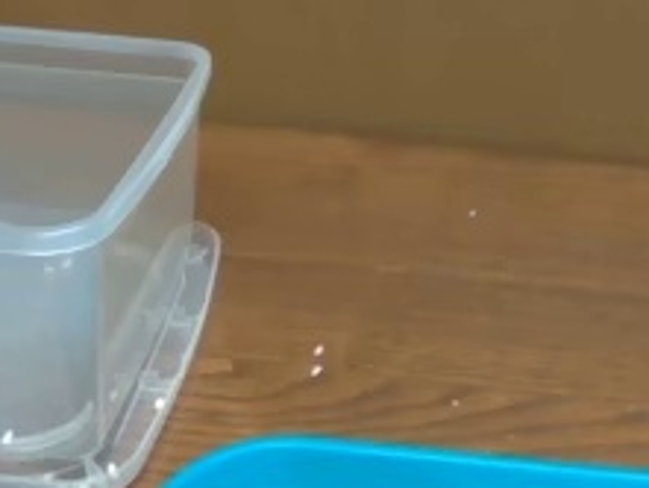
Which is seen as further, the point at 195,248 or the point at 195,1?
the point at 195,1

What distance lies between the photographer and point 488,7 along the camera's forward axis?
57.5cm

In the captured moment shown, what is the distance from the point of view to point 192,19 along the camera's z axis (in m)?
0.61

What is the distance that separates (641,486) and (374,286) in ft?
0.57

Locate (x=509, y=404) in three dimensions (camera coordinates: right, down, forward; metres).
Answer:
(0.077, 0.066, 0.389)

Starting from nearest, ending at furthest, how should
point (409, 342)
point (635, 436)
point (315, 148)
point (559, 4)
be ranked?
point (635, 436), point (409, 342), point (559, 4), point (315, 148)

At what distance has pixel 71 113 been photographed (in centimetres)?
43.9

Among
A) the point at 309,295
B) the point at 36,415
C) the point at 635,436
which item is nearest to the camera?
the point at 36,415

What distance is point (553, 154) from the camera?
0.61 meters

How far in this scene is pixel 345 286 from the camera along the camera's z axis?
1.525 feet

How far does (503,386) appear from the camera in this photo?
401 millimetres

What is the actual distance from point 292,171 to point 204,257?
0.13m

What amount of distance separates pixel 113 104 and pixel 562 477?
252 millimetres

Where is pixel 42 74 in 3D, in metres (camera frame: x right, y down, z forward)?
(-0.124, -0.074, 0.431)

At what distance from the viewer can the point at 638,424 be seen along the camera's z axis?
0.38m

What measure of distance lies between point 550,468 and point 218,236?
0.690 feet

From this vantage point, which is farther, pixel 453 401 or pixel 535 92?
pixel 535 92

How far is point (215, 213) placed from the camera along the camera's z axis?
20.63 inches

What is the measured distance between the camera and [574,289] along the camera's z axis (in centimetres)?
47.0

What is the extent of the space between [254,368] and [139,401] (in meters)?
0.05

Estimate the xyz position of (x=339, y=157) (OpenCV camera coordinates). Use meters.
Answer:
(0.010, -0.054, 0.597)

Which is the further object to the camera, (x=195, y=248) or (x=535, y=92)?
(x=535, y=92)

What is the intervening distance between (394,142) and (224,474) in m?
0.34
